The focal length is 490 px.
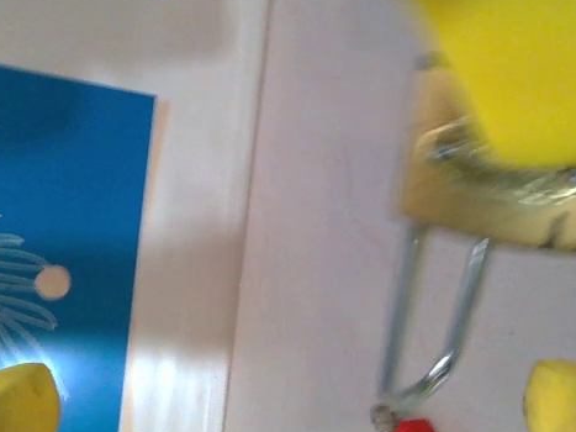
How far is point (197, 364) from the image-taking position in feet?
1.962

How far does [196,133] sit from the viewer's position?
593 mm

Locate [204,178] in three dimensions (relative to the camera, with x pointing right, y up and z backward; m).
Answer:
(-0.104, 0.047, -0.598)

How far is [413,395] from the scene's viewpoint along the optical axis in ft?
0.983

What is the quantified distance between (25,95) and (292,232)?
326 millimetres

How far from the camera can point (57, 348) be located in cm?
53.3

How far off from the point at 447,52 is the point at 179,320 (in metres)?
0.576

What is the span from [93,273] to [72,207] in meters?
0.077

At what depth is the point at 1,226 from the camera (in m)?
0.509

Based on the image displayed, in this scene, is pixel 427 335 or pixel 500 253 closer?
pixel 500 253

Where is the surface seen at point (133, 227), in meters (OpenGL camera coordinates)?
(-0.180, -0.014, -0.565)

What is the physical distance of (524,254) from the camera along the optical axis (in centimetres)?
24.5

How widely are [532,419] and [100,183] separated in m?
0.530

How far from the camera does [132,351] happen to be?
1.858 ft

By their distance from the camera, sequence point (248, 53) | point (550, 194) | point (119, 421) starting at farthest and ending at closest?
1. point (248, 53)
2. point (119, 421)
3. point (550, 194)

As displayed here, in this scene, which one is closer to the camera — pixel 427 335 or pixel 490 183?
pixel 490 183

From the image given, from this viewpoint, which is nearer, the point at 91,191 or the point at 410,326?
the point at 410,326

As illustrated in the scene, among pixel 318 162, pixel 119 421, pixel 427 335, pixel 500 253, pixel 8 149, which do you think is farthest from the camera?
pixel 119 421

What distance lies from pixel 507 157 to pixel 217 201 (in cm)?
55.1

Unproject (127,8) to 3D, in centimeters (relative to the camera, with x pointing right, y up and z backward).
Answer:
(-18.8, 24.3, -55.8)

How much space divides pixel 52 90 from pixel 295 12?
0.930ft

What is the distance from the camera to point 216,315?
1.992ft

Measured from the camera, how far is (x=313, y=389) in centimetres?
41.9
